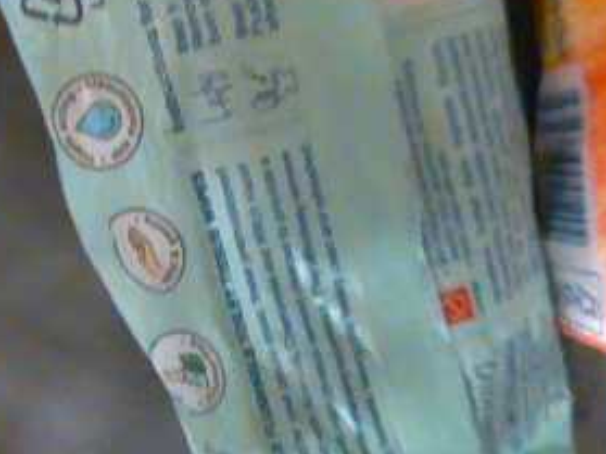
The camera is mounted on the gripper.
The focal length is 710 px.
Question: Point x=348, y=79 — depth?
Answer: 94 mm

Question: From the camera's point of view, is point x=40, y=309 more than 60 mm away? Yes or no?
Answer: yes

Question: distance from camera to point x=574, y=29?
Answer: 106 mm

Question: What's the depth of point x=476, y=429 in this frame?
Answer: 106 mm

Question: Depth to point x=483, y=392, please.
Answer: 105 mm

